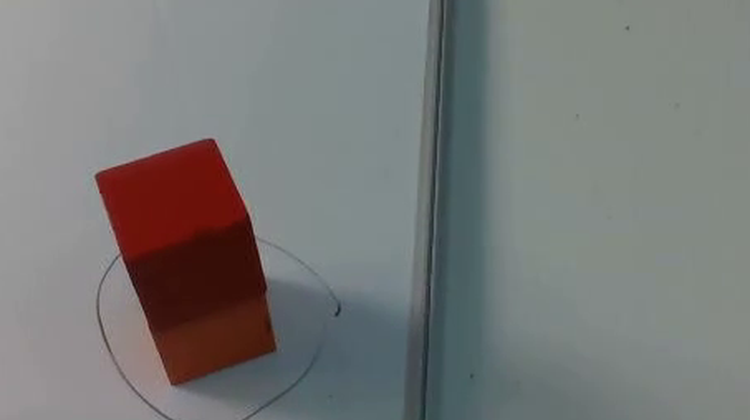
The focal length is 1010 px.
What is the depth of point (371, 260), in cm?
49.3
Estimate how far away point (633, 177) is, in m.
0.514
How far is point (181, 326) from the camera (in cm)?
42.2
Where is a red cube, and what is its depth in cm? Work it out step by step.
Location: (174, 204)
Opposite edges: (132, 280), (254, 238)
Size in pixels = √((254 − 132)² + (280 − 238)²) = 129 px
Physical size ≈ 4.9 cm
Depth = focal length × physical size / size in pixels = 1010 × 4.9 / 129 = 38.4 cm
